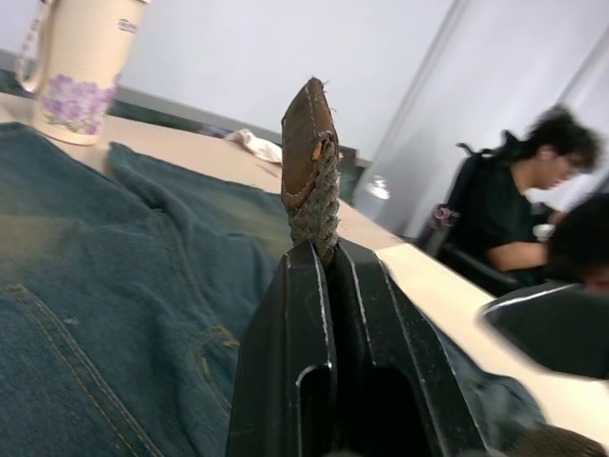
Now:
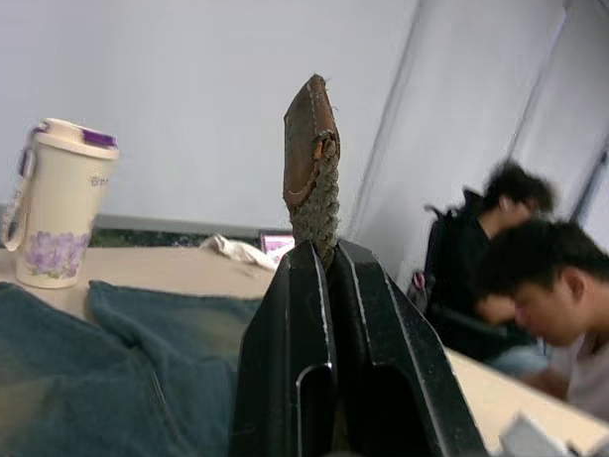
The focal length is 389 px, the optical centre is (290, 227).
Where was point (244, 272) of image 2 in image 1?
[268, 170]
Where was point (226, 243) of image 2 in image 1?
[252, 138]
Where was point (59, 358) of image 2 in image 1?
[76, 205]
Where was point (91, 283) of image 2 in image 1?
[112, 144]
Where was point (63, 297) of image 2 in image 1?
[83, 153]
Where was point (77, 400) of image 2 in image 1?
[96, 247]
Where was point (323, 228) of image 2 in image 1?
on the gripper
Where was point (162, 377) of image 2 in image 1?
[185, 241]
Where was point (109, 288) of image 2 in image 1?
[131, 153]
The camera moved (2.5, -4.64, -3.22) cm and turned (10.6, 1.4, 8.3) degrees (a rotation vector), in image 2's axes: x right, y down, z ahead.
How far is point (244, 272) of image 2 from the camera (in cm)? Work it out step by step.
Match in image 1: (268, 170)
Lens distortion: small
Without the rotation = (268, 170) rotated by (-10.6, -1.4, -8.3) degrees = (256, 247)
Shift in y = 247 - 272 = -25 px
Pixels from centre = 247 - 227 = 20 px
Depth = (focal length * move down - pixels from centre * move ahead) / shift = (389 * (-4.64) - 20 * (-3.22)) / (-25) = (-1804.96 - (-64.4)) / (-25) = -1740.56 / (-25) = 69.6 cm
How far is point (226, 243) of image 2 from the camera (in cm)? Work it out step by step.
Match in image 1: (252, 138)
Lens distortion: small
Without the rotation = (252, 138) rotated by (-10.6, -1.4, -8.3) degrees = (236, 218)
Shift in y = 218 - 243 = -25 px
Pixels from centre = 218 - 227 = -9 px
Depth = (focal length * move down - pixels from centre * move ahead) / shift = (389 * (-4.64) - (-9) * (-3.22)) / (-25) = (-1804.96 - 28.98) / (-25) = -1833.94 / (-25) = 73.4 cm
